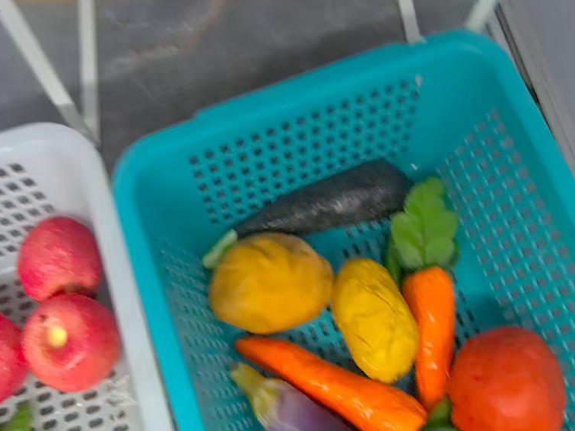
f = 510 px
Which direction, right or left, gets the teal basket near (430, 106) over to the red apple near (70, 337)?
Left.

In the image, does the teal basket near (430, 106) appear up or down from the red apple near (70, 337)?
Up.

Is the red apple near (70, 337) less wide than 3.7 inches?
Yes.

